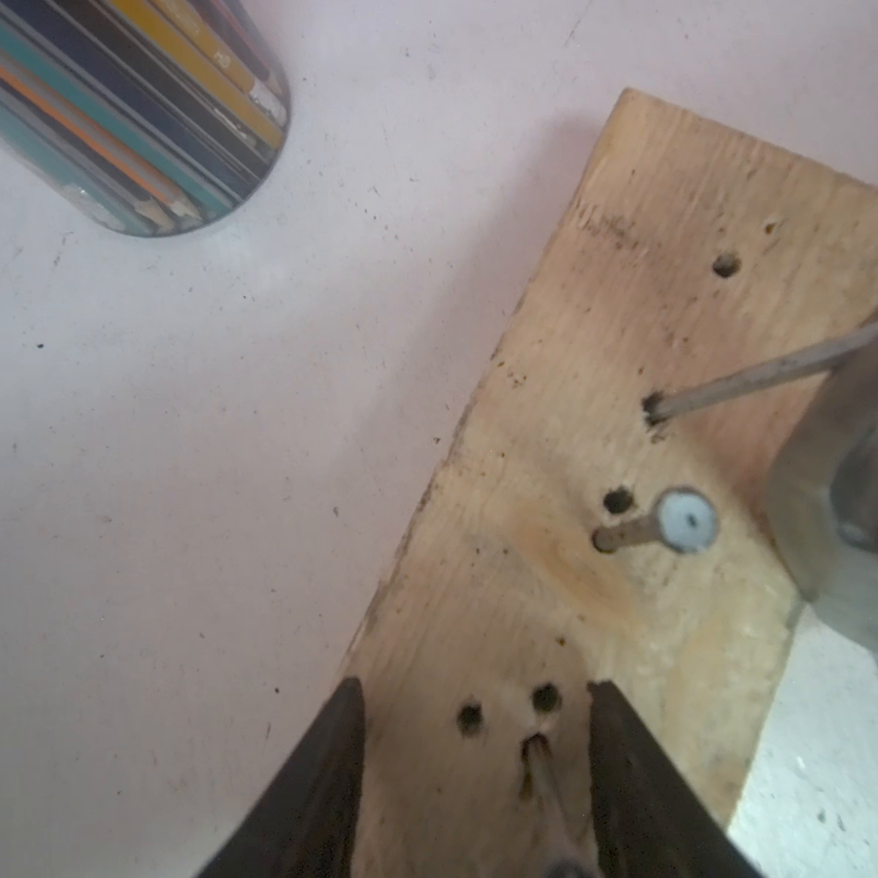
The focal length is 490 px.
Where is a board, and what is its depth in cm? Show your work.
Position in the image: (505, 611)
Edge pixels: (442, 461), (797, 601)
Size in pixels = √((797 - 442)² + (601 - 461)²) = 382 px
Real size ≈ 7.9 cm
Depth = focal length × real size / size in pixels = 490 × 7.9 / 382 = 10.1 cm
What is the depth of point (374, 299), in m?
0.16
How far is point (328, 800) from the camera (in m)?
0.07
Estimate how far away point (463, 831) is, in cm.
9.7
